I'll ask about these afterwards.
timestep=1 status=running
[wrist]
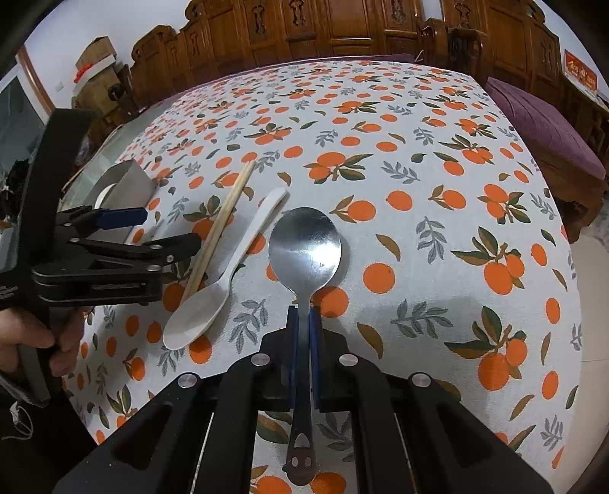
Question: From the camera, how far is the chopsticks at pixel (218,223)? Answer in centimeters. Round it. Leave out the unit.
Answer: 20

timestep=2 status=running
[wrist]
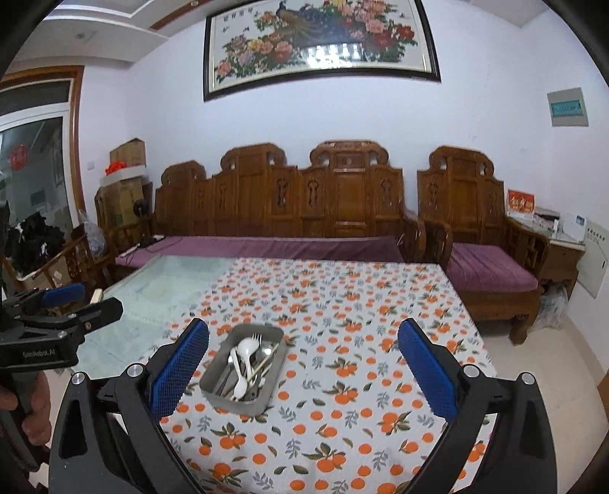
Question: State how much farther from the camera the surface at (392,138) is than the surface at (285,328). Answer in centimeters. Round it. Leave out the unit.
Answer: 76

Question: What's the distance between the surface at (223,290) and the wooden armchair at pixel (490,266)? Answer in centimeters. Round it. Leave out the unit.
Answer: 127

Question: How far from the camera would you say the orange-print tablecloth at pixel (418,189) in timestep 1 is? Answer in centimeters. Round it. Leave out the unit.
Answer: 17

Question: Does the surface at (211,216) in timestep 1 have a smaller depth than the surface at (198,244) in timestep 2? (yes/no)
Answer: Yes

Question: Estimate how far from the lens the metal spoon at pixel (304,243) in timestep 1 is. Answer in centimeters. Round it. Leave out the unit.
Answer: 14

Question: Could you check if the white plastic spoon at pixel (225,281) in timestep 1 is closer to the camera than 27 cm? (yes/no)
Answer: Yes

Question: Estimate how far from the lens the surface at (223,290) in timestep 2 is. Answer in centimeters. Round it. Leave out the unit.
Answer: 76

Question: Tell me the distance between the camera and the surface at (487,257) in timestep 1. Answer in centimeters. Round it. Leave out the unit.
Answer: 13

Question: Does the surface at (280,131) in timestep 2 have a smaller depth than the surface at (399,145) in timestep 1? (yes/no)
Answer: No

